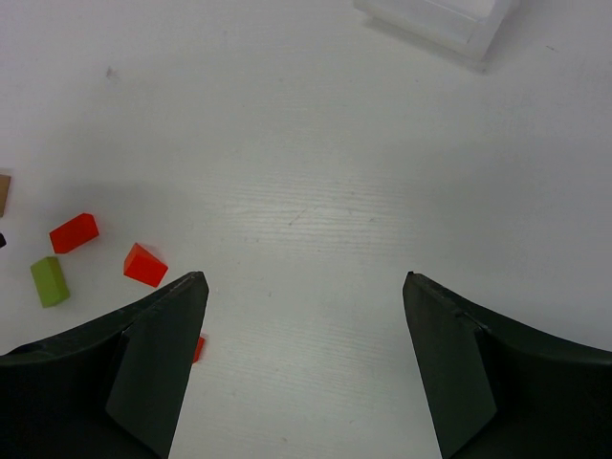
Sliding the lime green block near x=48, y=274 straight sideways out of the frame, which way is the longer trip, right or left?
=> right
With respect to the lime green block near x=48, y=274, does a leftward slide of the gripper in the camera image move it away from it or toward it?
=> toward it
